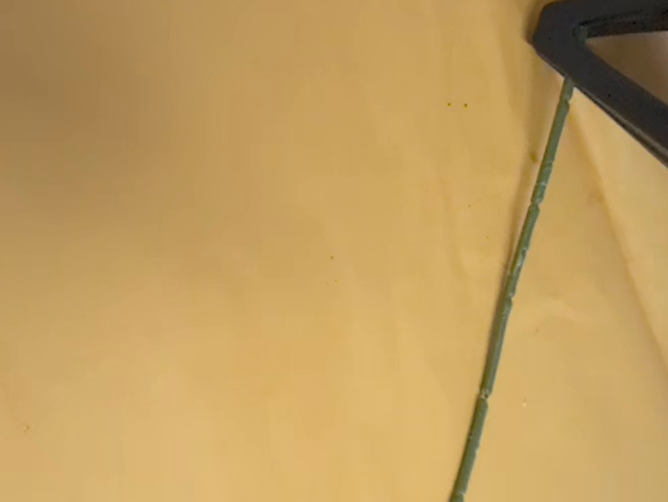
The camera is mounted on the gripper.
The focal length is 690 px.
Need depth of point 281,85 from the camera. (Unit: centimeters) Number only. 22
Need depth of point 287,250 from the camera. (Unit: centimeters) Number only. 22
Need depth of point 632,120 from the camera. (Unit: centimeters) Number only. 24
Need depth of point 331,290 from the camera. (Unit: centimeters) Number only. 23
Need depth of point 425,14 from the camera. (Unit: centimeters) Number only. 25
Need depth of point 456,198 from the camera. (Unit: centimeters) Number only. 26
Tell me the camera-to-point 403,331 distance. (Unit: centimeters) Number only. 25
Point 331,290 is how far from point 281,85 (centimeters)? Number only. 6
